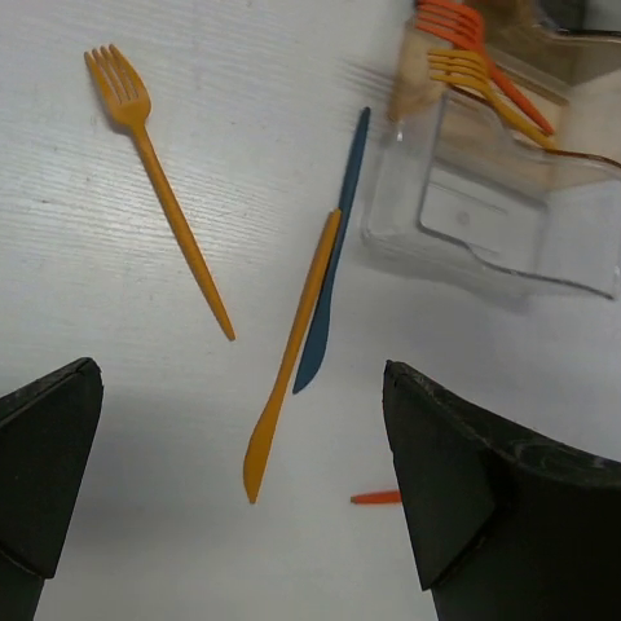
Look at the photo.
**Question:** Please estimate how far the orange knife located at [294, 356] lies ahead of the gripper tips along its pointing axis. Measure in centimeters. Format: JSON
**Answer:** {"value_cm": 9.8}

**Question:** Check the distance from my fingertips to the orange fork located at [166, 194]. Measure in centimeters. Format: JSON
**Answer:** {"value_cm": 16.7}

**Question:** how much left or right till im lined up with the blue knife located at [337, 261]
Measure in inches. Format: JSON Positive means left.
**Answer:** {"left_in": -2.1}

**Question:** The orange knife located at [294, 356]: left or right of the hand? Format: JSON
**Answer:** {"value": "right"}

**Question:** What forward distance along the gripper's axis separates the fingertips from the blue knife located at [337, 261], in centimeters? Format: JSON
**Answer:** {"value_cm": 15.0}

